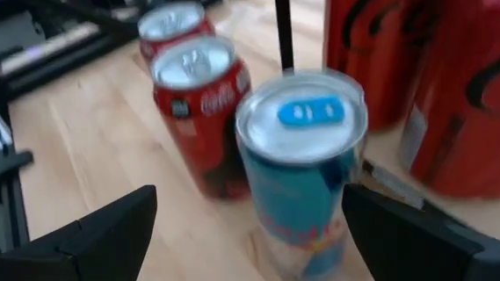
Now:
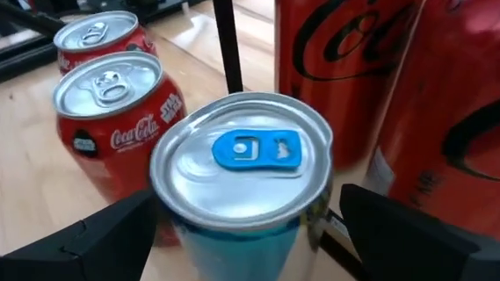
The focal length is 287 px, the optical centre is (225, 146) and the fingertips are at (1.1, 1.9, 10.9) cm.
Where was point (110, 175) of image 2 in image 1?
[196, 133]
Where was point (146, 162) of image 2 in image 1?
[223, 123]
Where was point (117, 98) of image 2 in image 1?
[203, 73]
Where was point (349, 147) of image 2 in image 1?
[389, 110]
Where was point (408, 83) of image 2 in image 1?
[439, 47]
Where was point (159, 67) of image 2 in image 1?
[232, 48]
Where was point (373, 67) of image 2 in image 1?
[409, 39]
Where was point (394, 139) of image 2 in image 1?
[427, 93]
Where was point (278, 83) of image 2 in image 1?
[327, 58]
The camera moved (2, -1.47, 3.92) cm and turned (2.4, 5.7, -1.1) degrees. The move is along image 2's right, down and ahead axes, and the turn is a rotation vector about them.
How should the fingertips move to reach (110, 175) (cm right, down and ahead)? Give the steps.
Match in image 1: (196, 133)
Lens distortion: small
Without the rotation = (196, 133) rotated by (-2.4, -5.7, 1.1) degrees = (167, 144)
Disparity in x = 167 - 110 = 57 px
Pixels from centre = 167 - 225 = -58 px
Depth = (focal length * move right - pixels from centre * move ahead) / disparity = (287 * 2 - (-58) * 3.92) / 57 = (574 - (-227.36)) / 57 = 801.36 / 57 = 14.1 cm
Right of the camera = (x - centre x) * depth / focal length = (110 - 225) * 14.1 / 287 = -5.6 cm
Down from the camera = (y - centre y) * depth / focal length = (175 - 146) * 14.1 / 287 = 1.4 cm
Offset = (right, down, depth) - fingertips = (-5.6, 1.4, 14.1) - (1.1, 1.9, 10.9) = (-6.7, -0.5, 3.2) cm
Would the fingertips close on that exact spot? no
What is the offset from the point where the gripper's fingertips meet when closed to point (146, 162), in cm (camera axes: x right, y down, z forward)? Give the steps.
Match in image 1: (223, 123)
Lens distortion: small
Without the rotation = (223, 123) rotated by (-2.4, -5.7, 1.1) degrees = (195, 135)
Disparity in x = 195 - 146 = 49 px
Pixels from centre = 195 - 225 = -30 px
Depth = (focal length * move right - pixels from centre * move ahead) / disparity = (287 * 2 - (-30) * 3.92) / 49 = (574 - (-117.6)) / 49 = 691.6 / 49 = 14.1 cm
Right of the camera = (x - centre x) * depth / focal length = (146 - 225) * 14.1 / 287 = -3.9 cm
Down from the camera = (y - centre y) * depth / focal length = (162 - 146) * 14.1 / 287 = 0.8 cm
Offset = (right, down, depth) - fingertips = (-3.9, 0.8, 14.1) - (1.1, 1.9, 10.9) = (-5.0, -1.1, 3.2) cm
Would the fingertips close on that exact spot? no
